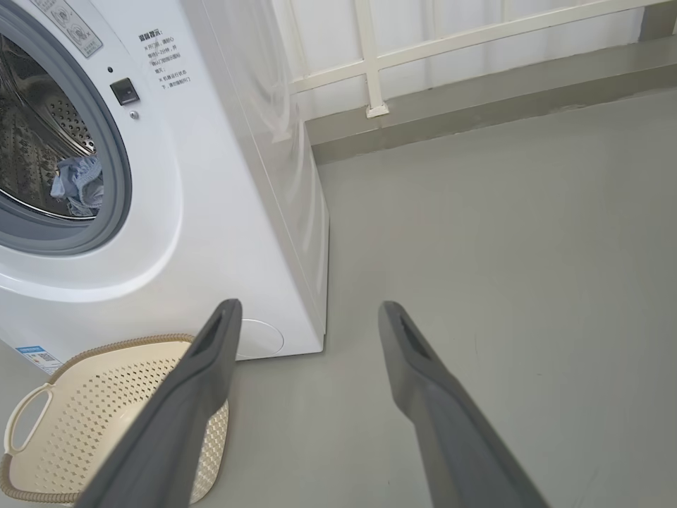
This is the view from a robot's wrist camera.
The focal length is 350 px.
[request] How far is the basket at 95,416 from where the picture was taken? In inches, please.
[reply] 20in
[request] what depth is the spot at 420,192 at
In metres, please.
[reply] 0.83m
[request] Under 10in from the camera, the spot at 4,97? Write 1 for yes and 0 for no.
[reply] 0
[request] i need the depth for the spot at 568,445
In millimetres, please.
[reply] 389mm
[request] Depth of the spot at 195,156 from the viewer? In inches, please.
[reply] 13in
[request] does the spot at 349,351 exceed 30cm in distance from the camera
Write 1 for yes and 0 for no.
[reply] 1
